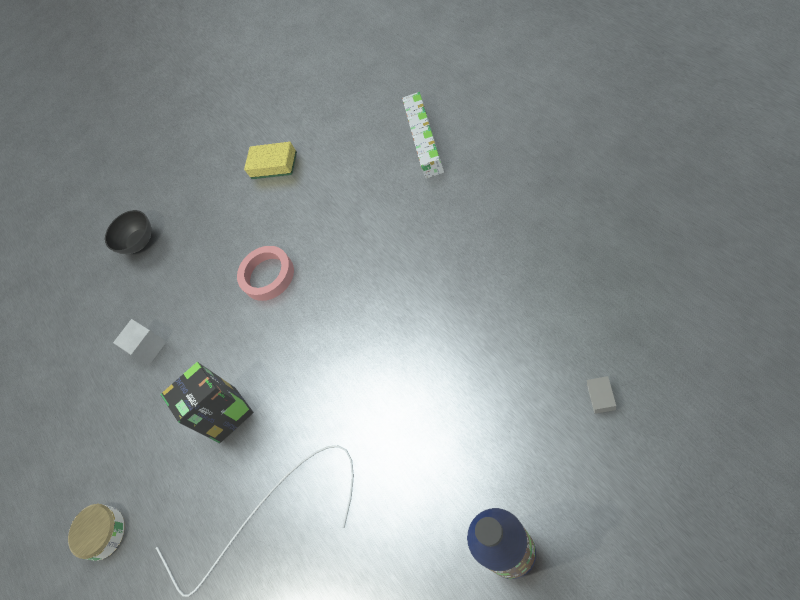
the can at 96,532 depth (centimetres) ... 103
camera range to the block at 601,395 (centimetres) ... 92
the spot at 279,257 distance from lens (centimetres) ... 120
